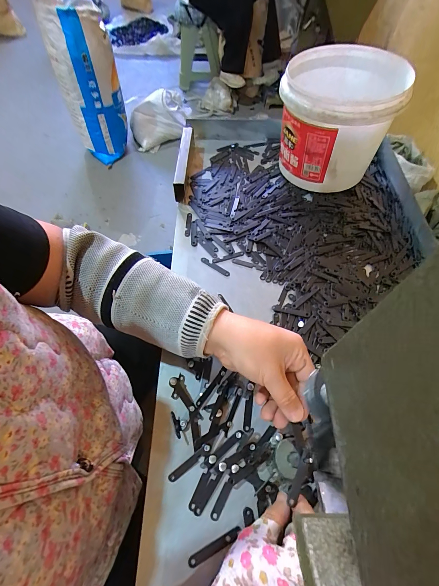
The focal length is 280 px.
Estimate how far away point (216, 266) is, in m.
0.430
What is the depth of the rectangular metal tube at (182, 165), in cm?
52.5
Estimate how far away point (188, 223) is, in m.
0.471
